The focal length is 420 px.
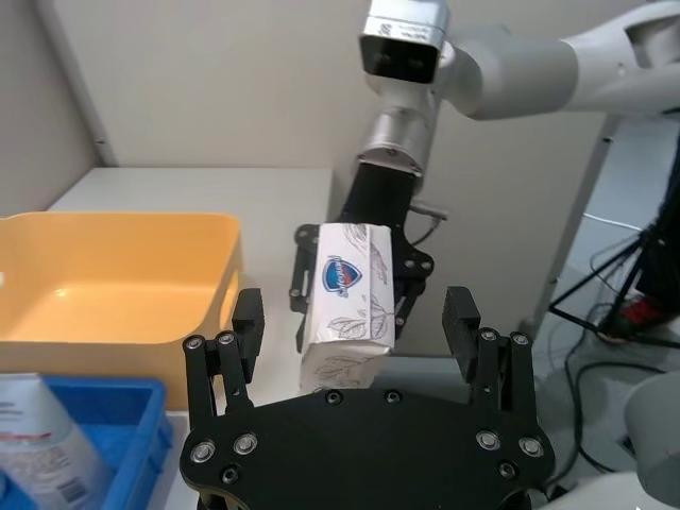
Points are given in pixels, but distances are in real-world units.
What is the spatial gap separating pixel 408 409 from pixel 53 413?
0.876 feet

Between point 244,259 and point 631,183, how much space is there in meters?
2.471

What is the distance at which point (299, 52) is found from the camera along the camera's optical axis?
741 millimetres

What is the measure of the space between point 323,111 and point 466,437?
0.779 metres

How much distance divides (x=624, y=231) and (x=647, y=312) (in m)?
0.700

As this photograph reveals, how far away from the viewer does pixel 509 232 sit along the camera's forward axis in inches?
38.64

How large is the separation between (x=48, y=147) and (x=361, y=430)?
2.798 feet

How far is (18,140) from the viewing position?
0.664m

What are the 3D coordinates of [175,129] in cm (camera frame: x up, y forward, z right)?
(25.7, 84.4, -33.1)

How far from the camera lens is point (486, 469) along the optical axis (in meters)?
0.101

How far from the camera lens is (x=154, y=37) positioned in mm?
733

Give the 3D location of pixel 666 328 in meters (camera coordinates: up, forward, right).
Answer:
(-0.261, 1.475, 1.170)

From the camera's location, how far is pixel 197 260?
21.42 inches

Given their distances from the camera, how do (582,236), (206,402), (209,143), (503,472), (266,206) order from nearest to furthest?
1. (503,472)
2. (206,402)
3. (266,206)
4. (209,143)
5. (582,236)

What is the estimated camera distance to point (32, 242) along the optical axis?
1.680 feet

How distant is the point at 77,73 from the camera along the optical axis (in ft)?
2.554

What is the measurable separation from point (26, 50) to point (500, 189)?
0.916 metres

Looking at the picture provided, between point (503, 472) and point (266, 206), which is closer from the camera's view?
point (503, 472)

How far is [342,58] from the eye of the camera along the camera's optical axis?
2.452 feet

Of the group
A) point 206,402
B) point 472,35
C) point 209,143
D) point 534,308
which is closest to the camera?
point 206,402

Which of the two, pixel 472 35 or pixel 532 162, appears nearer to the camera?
pixel 472 35

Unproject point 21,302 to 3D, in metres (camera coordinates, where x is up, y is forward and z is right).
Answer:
(-0.057, 0.510, -0.391)

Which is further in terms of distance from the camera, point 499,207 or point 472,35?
point 499,207
